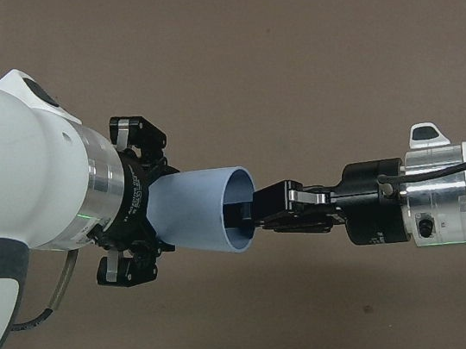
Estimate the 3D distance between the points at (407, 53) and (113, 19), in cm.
44.1
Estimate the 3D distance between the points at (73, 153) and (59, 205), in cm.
3.1
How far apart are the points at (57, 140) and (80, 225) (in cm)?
5.9
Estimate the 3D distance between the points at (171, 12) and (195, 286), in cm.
40.7
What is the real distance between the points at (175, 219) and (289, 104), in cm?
39.4
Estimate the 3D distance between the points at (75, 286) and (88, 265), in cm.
3.4
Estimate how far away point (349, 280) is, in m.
0.842
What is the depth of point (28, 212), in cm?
31.5
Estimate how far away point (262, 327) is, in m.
0.835
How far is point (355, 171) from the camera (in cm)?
51.3
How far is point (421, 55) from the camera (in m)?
0.873
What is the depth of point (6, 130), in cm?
28.6
